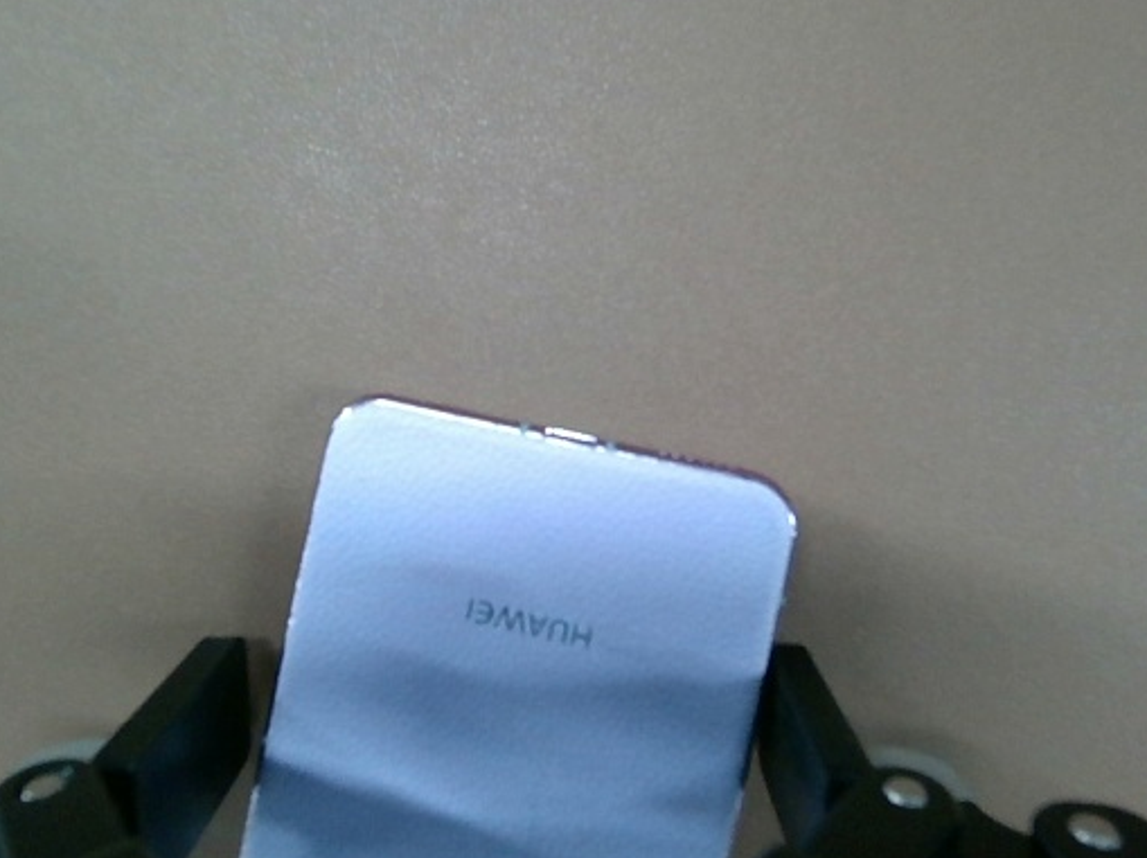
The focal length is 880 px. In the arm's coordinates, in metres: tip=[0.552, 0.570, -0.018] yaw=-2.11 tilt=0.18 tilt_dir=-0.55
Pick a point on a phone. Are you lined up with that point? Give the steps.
Phone: at (530, 624)
Going straight down, the gripper lands at: (511, 665)
Error right in the image ≈ 0.005 m
Error up in the image ≈ 0.016 m
Image right, in the arm's axes = (cos(yaw), sin(yaw)) = (cos(-2.11), sin(-2.11)) = (-0.513, -0.858)
Image up, in the arm's axes = (-sin(yaw), cos(yaw)) = (0.858, -0.513)
Move = error right × image right + error up × image up = 0.005 × (-0.513, -0.858) + 0.016 × (0.858, -0.513) = (0.011, -0.012) m
Target = tip + move = (0.552, 0.570) + (0.011, -0.012) = (0.563, 0.558) m
Distance to move = √(0.011² + (-0.012)²) = 0.016 m
Lined up (within 0.02 m)? 0.016 < 0.02, so yes
